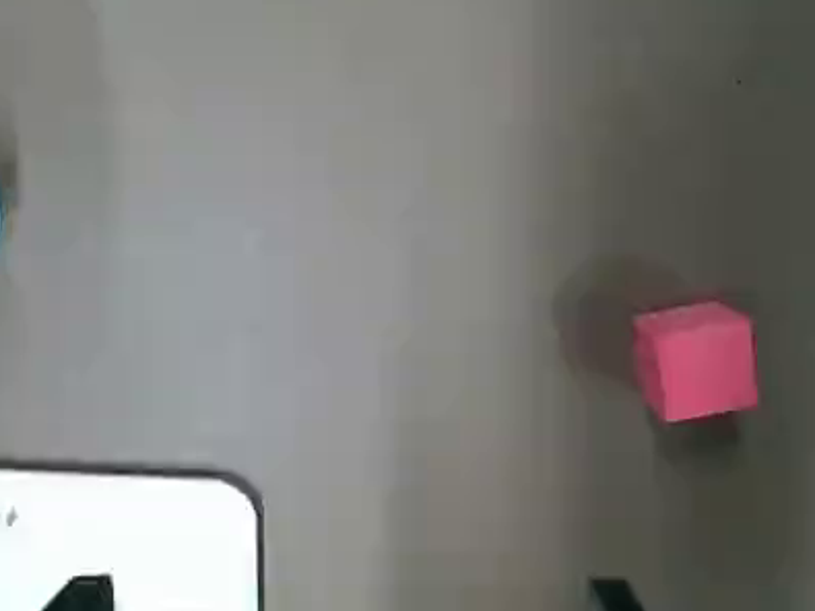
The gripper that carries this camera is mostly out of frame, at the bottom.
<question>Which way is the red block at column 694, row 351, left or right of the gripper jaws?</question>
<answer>The answer is right.</answer>
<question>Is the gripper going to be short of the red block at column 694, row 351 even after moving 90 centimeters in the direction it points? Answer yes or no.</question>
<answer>No</answer>
